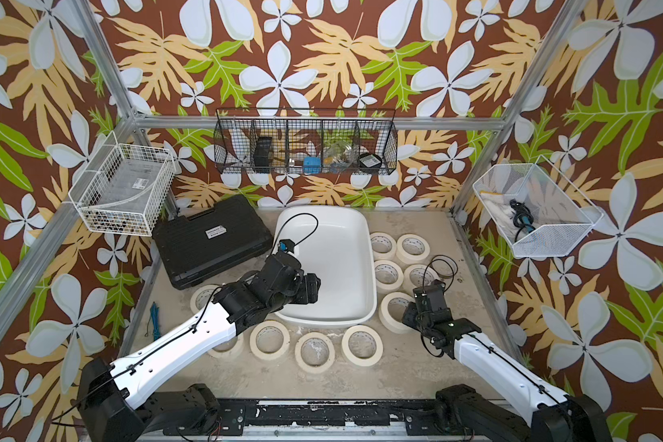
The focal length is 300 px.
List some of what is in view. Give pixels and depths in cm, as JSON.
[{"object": "masking tape roll eight", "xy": [384, 246], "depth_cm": 111.5}, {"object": "masking tape roll nine", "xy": [315, 370], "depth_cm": 79.9}, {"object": "masking tape roll twelve", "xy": [362, 345], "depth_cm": 88.0}, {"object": "masking tape roll seven", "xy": [279, 353], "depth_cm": 83.3}, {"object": "masking tape roll five", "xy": [412, 248], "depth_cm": 111.0}, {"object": "black plastic tool case", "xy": [206, 243], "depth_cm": 103.9}]
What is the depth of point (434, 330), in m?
0.646
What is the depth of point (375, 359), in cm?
82.2
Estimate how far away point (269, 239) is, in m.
1.049
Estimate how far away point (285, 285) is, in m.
0.563
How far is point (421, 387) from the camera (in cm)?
80.9
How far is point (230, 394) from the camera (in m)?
0.795
